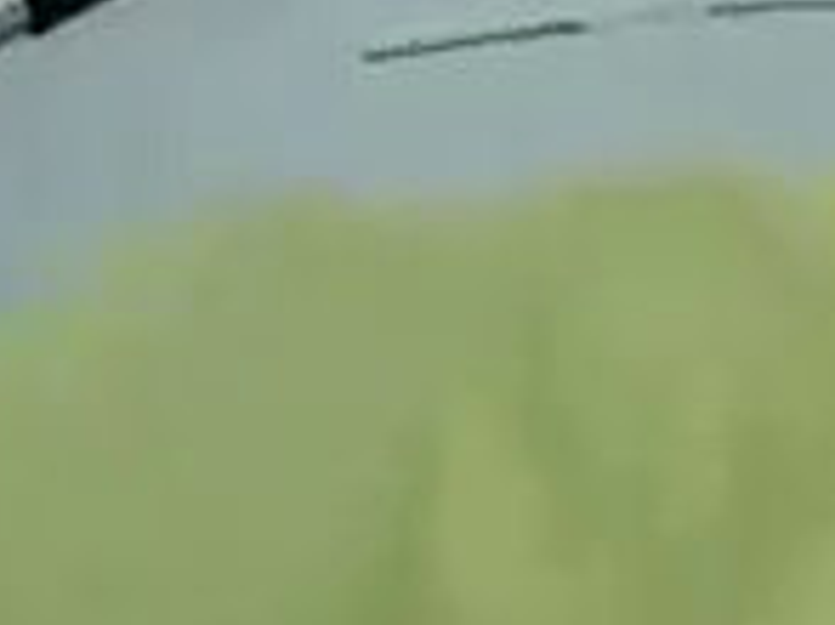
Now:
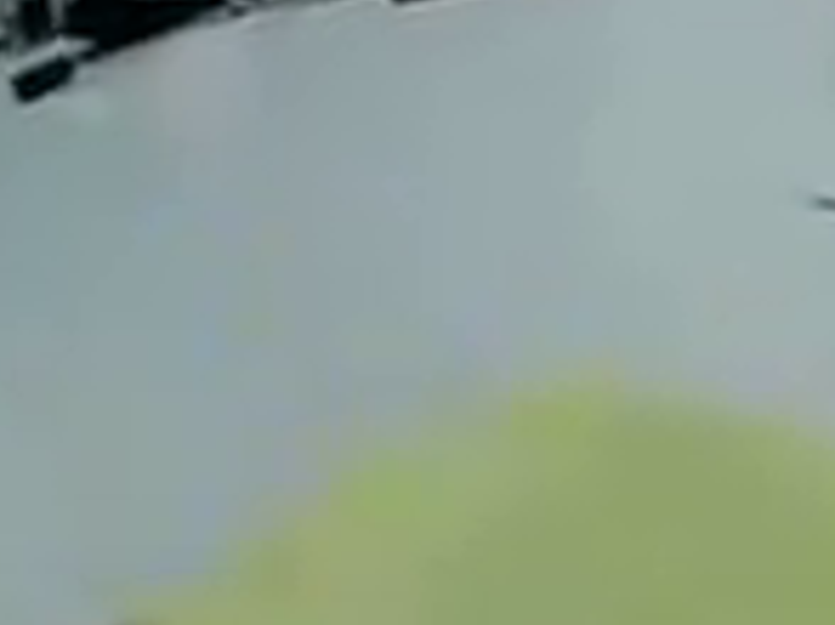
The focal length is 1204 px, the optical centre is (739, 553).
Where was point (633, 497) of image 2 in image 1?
[83, 425]
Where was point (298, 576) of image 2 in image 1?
out of view
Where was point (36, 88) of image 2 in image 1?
out of view
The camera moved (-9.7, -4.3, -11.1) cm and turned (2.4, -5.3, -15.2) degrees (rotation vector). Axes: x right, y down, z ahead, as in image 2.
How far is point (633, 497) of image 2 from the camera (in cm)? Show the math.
Same point in image 1: (83, 425)
Lens distortion: too large to triangulate
Depth: about 41.0 cm
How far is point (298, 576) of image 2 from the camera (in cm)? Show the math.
Same point in image 1: out of view, so can't triangulate
Depth: about 39.2 cm
